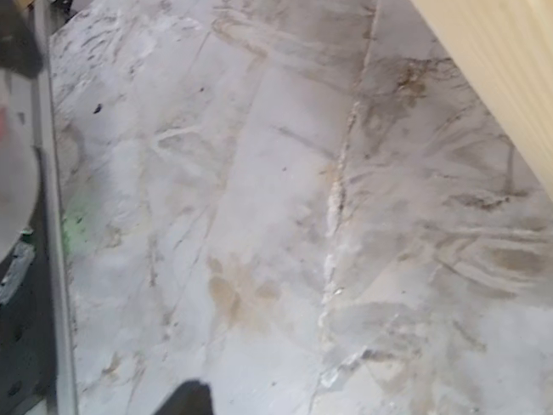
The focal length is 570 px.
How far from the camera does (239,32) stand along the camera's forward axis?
0.426 metres

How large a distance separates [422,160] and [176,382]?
6.48 inches

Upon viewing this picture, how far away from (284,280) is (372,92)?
0.355ft

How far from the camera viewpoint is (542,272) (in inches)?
9.24

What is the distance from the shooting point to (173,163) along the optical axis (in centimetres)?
40.7

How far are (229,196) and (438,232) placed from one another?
0.140 m

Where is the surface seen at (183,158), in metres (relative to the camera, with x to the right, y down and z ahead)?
(-0.058, -0.033, 0.404)

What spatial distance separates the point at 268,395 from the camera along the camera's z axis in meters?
0.297

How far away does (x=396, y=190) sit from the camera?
29.3 centimetres

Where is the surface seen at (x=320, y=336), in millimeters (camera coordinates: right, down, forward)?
(24, 55, 290)

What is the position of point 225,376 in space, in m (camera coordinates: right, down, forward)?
(-0.021, 0.074, 0.316)

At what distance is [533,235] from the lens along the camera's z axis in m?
0.242

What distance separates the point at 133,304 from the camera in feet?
1.227

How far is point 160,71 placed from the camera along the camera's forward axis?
46.1 centimetres

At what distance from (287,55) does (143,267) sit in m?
0.150

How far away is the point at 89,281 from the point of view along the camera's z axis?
40.5 cm

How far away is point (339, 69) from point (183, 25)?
17.4cm
